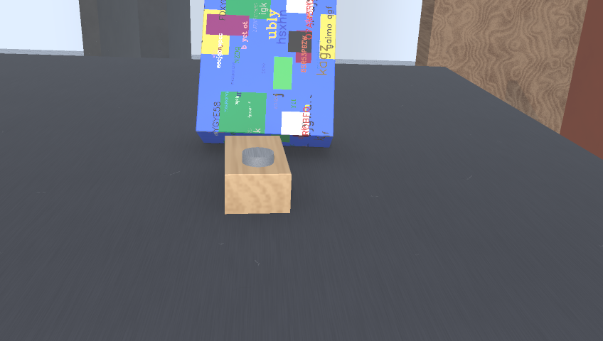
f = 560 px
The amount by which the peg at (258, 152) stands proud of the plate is 0.6 cm.
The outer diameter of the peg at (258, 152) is 2.0 cm.
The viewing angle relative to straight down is 69°.
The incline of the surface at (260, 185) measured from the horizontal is 90°.
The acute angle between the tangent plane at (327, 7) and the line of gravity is 30°.
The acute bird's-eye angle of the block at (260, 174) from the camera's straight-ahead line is 8°.
